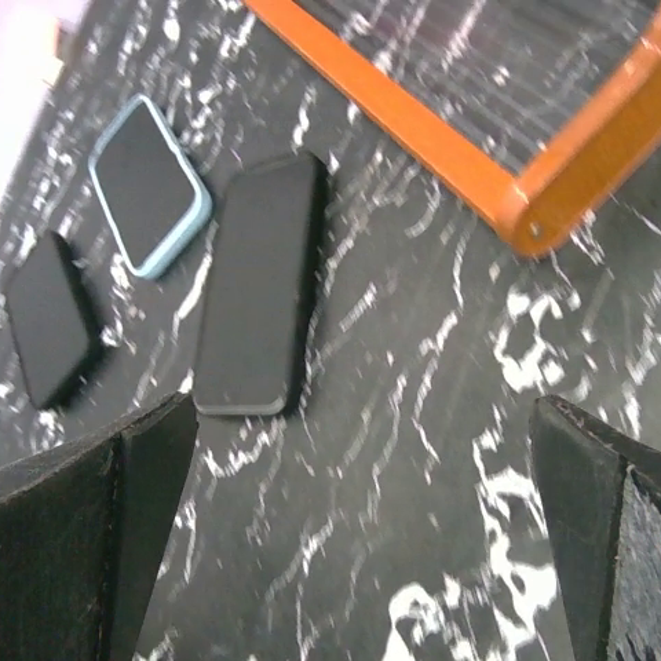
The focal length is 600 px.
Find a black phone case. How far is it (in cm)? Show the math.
Pixel: (262, 278)
Endpoints: (242, 414), (281, 159)
Span in the image = sqrt((281 - 242)**2 + (414 - 159)**2) = 258 px
Real span ~ 14.8 cm
Depth = focal length * real span / span in the image = 600 * 14.8 / 258 = 34.4 cm
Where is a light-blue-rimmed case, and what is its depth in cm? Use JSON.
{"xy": [189, 223], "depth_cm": 38.3}
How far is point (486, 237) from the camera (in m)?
0.271
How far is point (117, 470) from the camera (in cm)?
10.7
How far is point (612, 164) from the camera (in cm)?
23.3
